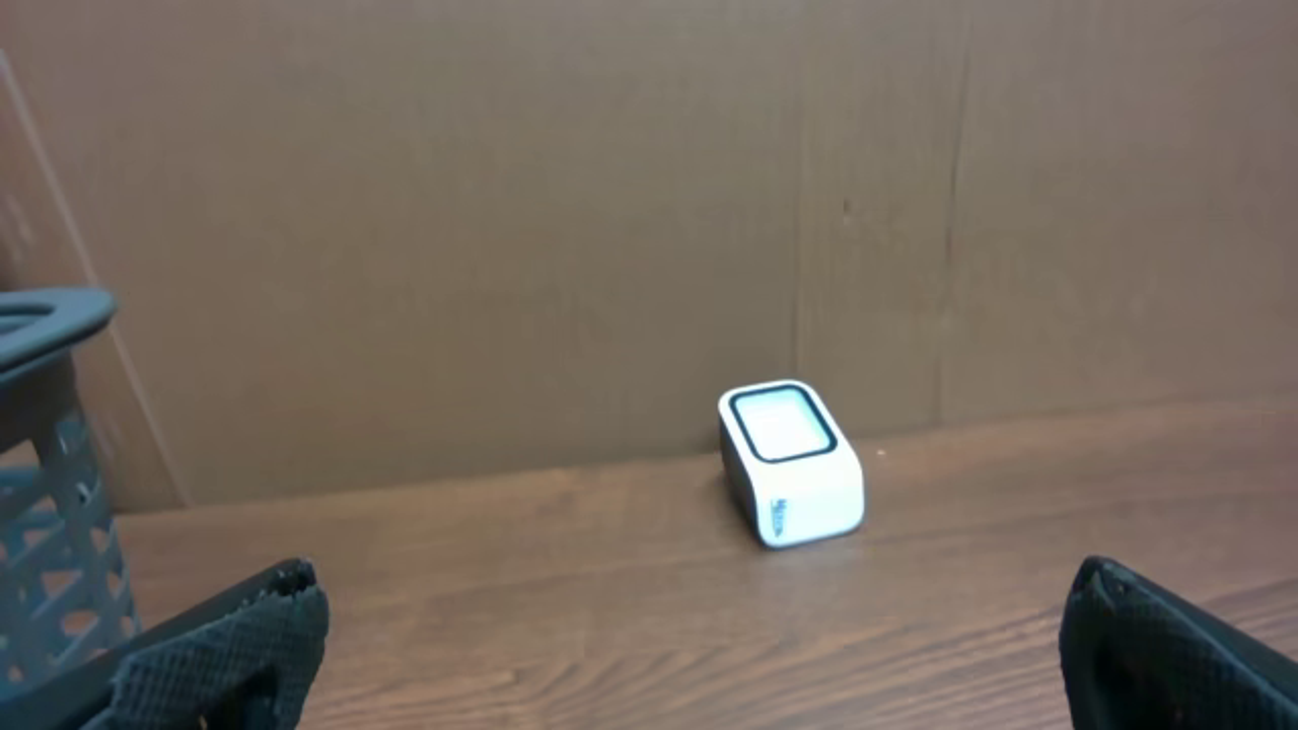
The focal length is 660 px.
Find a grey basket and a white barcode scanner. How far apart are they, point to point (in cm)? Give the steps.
Grey basket: pixel (65, 591), depth ≈ 24.6 cm
White barcode scanner: pixel (796, 477), depth ≈ 50.4 cm
Offset in the image plane ≈ 33.1 cm
Depth offset = 50.4 − 24.6 = 25.8 cm
Straight-line distance = √(offset in the image plane² + depth offset²) = √(33.1² + 25.8²) = 42.0 cm
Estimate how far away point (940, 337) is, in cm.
64.4
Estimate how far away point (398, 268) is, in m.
0.61
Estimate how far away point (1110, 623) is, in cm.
8.3
